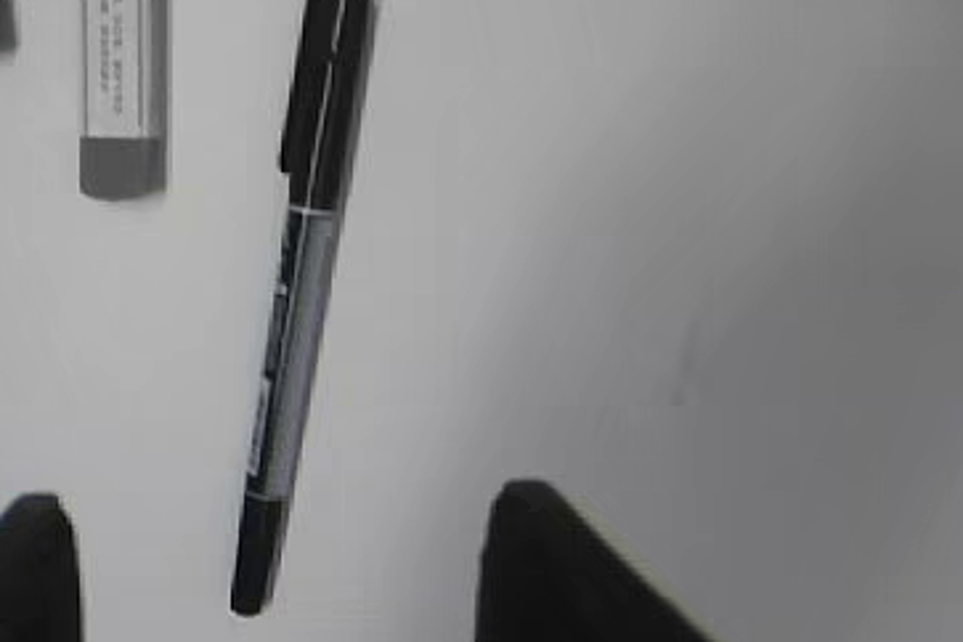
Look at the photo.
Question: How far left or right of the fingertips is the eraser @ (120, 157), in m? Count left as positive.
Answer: +0.031

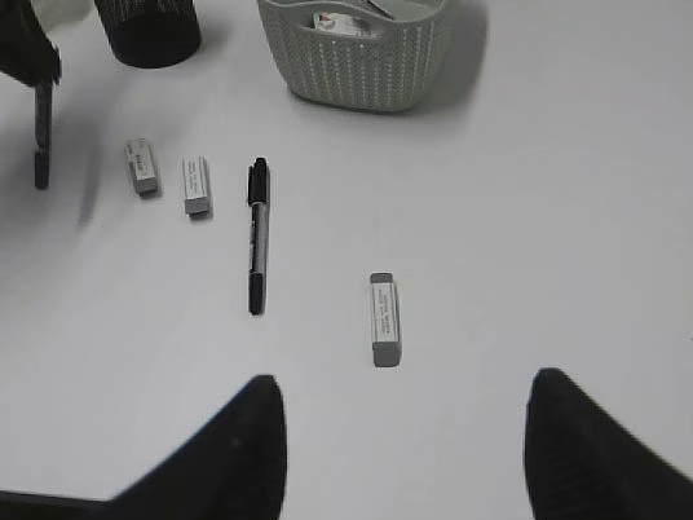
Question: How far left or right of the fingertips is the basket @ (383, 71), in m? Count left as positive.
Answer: +0.013

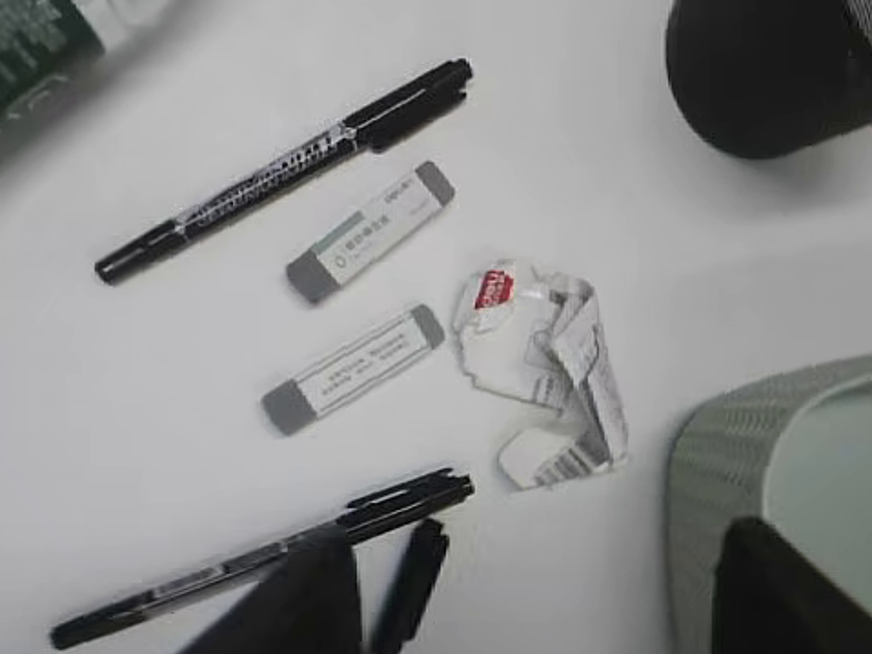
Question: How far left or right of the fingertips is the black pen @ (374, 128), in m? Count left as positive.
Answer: +0.053

